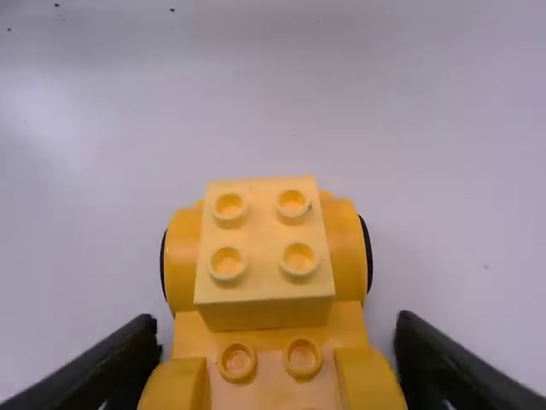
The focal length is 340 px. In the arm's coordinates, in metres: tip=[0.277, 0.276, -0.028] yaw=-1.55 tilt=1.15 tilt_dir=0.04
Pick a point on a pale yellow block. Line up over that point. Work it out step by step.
Pale yellow block: at (264, 255)
Where the gripper would land: (276, 331)
Offset right in the picture: about -0.002 m
Offset up in the picture: about 0.007 m
Picture right, in the arm's axes = (cos(yaw), sin(yaw)) = (cos(-1.55), sin(-1.55)) = (0.021, -1.000)
Picture up, in the arm's axes = (-sin(yaw), cos(yaw)) = (1.000, 0.021)
Move = offset right * picture right + offset up * picture up = -0.002 * (0.021, -1.000) + 0.007 * (1.000, 0.021) = (0.007, 0.002) m
New position = tip + move = (0.277, 0.276) + (0.007, 0.002) = (0.284, 0.278) m
Distance to move = sqrt(0.007^2 + 0.002^2) = 0.007 m
Lined up before the move (within 0.02 m)? 0.007 < 0.02, so yes
